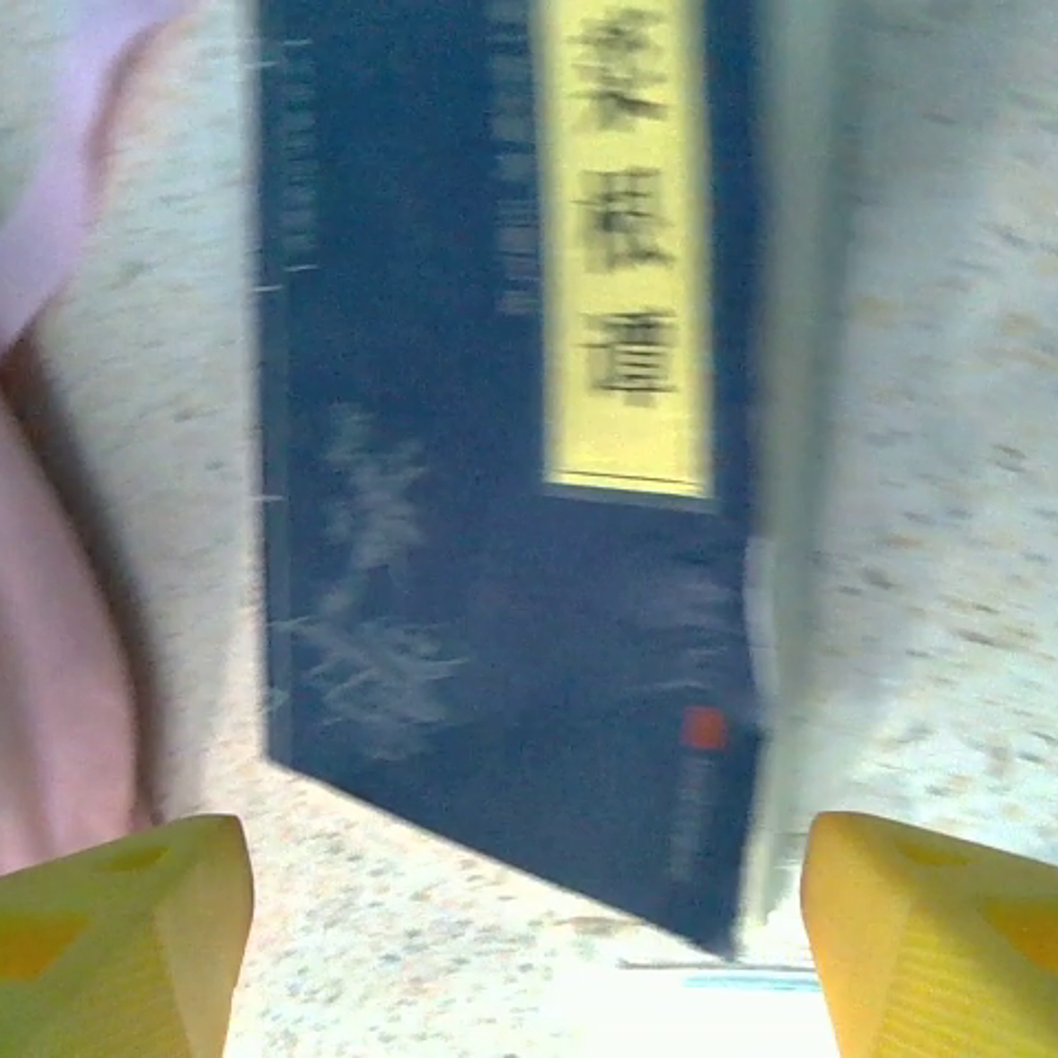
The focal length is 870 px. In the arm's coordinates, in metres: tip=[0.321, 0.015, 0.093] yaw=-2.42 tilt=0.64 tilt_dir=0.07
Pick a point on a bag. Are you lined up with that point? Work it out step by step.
Bag: pixel (3, 552)
Where the gripper would land if it went straight down: (715, 710)
Gap right in the image ≈ -0.188 m
Gap up in the image ≈ 0.020 m
Image right, in the arm's axes = (cos(yaw), sin(yaw)) = (cos(-2.42), sin(-2.42)) = (-0.751, -0.661)
Image up, in the arm's axes = (-sin(yaw), cos(yaw)) = (0.661, -0.751)
Move = gap right × image right + gap up × image up = -0.188 × (-0.751, -0.661) + 0.020 × (0.661, -0.751) = (0.154, 0.109) m
Goal = tip + move = (0.321, 0.015) + (0.154, 0.109) = (0.475, 0.124) m
Distance to move = √(0.154² + 0.109²) = 0.189 m
Lined up (within 0.02 m)? 0.189 ≥ 0.02, so no
